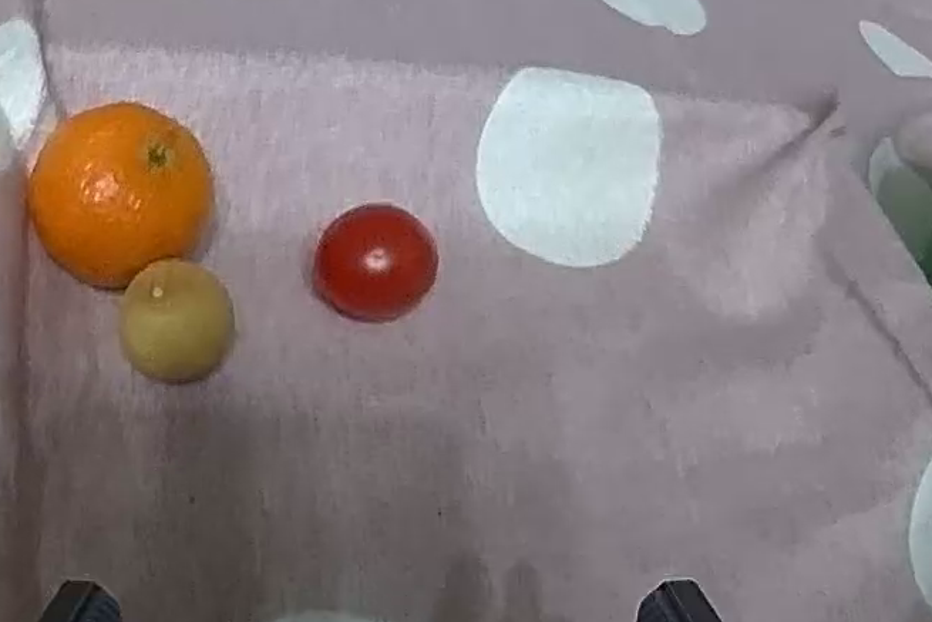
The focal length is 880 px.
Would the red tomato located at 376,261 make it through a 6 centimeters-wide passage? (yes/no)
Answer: yes
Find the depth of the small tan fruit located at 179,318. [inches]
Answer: Somewhere near 7.2 inches.
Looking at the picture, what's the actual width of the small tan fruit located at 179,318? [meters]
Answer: 0.026 meters, roughly.
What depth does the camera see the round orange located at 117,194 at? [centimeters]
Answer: Around 18.5 centimeters.
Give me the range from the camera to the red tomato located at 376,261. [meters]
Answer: I'd say 0.210 meters.
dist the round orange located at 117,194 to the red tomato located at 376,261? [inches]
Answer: It's about 2.5 inches.
